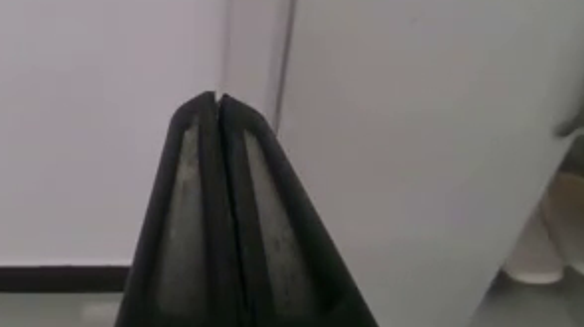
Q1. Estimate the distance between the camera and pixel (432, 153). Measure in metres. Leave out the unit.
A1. 0.608

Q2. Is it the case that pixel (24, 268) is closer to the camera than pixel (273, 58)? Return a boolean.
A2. false

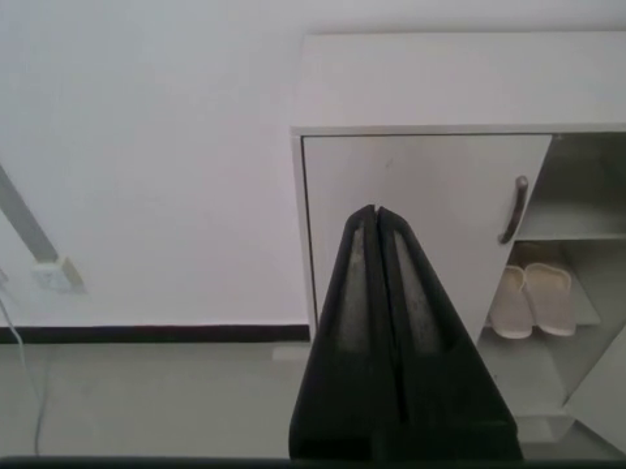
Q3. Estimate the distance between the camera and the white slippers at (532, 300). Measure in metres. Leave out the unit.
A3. 0.818

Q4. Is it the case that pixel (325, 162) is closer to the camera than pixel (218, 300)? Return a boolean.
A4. true

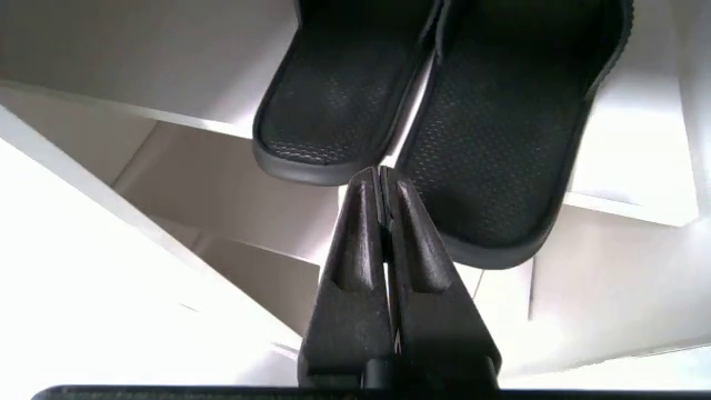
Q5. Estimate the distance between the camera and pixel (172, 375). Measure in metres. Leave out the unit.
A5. 0.761

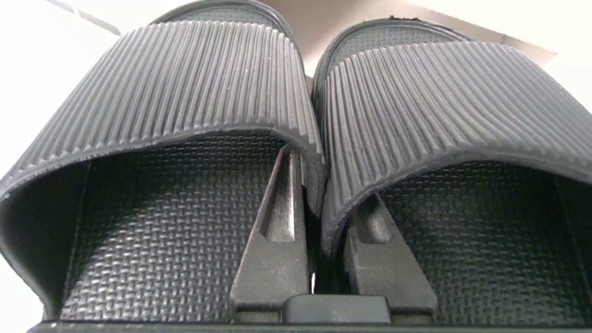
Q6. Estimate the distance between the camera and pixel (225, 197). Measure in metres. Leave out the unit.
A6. 0.126

